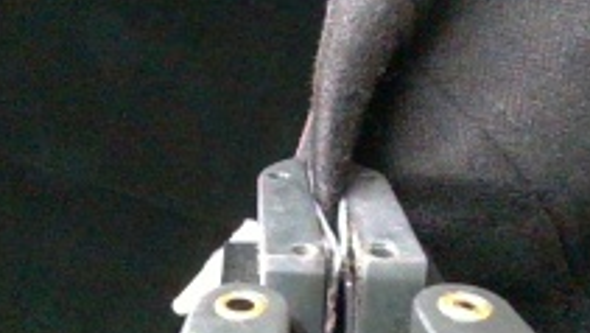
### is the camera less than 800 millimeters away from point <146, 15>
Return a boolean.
False

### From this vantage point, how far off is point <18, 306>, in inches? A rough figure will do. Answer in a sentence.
Point <18, 306> sits 50 inches from the camera.

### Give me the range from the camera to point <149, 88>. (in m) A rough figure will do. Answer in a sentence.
Point <149, 88> sits 1.34 meters from the camera.

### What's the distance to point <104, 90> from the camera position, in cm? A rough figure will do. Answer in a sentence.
In camera coordinates, point <104, 90> has a depth of 129 centimeters.

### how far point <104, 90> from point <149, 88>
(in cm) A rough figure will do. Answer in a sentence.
The vector from point <104, 90> to point <149, 88> has a length of 10 centimeters.

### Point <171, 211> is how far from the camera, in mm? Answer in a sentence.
The z-distance from the camera to point <171, 211> is 1419 millimeters.

